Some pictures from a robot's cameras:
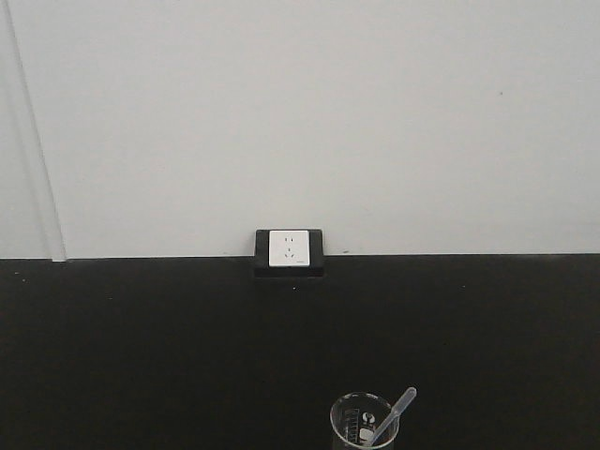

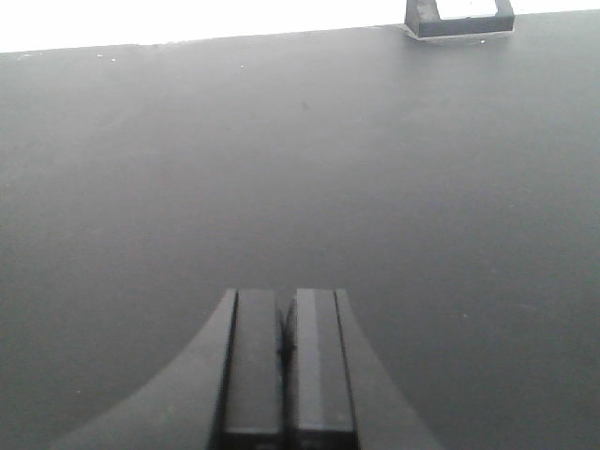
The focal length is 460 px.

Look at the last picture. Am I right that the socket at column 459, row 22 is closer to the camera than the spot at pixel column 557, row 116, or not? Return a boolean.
false

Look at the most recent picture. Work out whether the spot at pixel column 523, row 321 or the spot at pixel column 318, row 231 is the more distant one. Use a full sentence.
When the spot at pixel column 523, row 321 and the spot at pixel column 318, row 231 are compared by camera distance, the farther is the spot at pixel column 318, row 231.

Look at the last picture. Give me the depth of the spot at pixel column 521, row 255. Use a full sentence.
The z-distance from the camera to the spot at pixel column 521, row 255 is 12.5 inches.

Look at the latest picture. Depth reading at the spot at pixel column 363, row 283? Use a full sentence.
The camera sees the spot at pixel column 363, row 283 at a depth of 12.0 inches.

